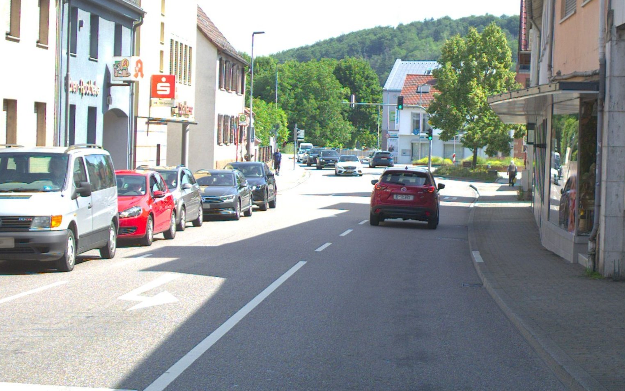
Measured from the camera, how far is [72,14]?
119 feet

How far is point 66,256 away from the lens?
2033 centimetres

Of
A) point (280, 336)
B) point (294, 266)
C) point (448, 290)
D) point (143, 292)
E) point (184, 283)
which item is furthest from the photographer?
point (294, 266)

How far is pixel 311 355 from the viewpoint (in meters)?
12.1

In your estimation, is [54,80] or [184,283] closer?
[184,283]

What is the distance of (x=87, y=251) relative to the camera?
815 inches

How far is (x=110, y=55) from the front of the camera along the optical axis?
1518 inches

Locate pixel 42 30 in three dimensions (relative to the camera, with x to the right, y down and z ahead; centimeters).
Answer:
(-647, -391, 3365)

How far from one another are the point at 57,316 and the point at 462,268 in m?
11.7

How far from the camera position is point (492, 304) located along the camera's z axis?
1824 cm

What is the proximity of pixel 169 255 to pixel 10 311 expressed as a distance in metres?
8.94

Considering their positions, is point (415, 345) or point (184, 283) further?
point (184, 283)

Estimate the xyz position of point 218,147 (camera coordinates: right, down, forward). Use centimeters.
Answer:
(-386, -196, 5773)

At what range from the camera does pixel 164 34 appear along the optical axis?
4534 cm

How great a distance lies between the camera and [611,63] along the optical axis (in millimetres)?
21390

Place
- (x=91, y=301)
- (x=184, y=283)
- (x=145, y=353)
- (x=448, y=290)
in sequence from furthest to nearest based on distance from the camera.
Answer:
(x=448, y=290) → (x=184, y=283) → (x=91, y=301) → (x=145, y=353)

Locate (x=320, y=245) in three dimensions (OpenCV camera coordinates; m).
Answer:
(0.17, 1.01, 28.72)

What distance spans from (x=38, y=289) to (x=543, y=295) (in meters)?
6.48

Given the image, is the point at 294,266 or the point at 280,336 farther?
the point at 294,266

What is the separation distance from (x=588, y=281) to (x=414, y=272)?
12.0 ft

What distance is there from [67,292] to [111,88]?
79.7 ft

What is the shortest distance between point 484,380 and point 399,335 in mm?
3042

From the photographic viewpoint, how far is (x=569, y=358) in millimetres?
12026
